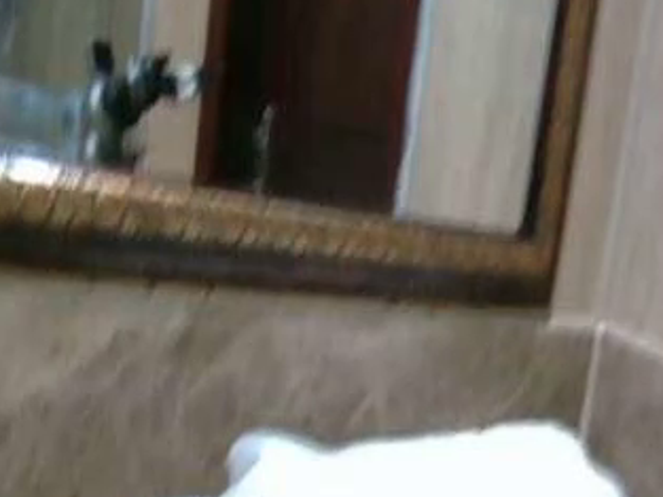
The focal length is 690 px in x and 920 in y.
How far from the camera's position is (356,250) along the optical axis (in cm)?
49.6

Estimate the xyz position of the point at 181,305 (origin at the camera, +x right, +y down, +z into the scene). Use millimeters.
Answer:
(-93, 27, 445)

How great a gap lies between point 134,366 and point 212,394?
0.053 meters

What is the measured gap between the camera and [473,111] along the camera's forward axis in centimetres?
77.3

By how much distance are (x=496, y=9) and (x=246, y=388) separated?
0.463m

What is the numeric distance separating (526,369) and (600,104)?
0.664 ft

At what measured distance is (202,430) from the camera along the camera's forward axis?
1.497 feet

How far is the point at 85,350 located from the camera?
0.413 m

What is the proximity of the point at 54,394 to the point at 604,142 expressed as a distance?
0.500 m

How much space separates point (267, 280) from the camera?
476mm

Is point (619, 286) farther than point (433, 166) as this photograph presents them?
No

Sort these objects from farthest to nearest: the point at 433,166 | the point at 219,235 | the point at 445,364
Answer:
the point at 433,166, the point at 445,364, the point at 219,235

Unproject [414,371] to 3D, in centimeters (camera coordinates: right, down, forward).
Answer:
(6.5, 7.3, 54.0)

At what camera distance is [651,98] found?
0.639 meters

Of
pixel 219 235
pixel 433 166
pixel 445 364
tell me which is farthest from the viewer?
pixel 433 166

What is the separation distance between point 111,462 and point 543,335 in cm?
37.6

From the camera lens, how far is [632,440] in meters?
0.603

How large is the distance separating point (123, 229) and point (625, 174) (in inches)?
18.47

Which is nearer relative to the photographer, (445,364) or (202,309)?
(202,309)

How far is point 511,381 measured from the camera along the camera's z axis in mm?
597

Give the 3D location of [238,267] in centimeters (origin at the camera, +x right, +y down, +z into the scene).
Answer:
(-6.0, 1.0, 46.3)

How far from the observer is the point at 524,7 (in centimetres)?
71.9

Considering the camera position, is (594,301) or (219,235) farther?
(594,301)
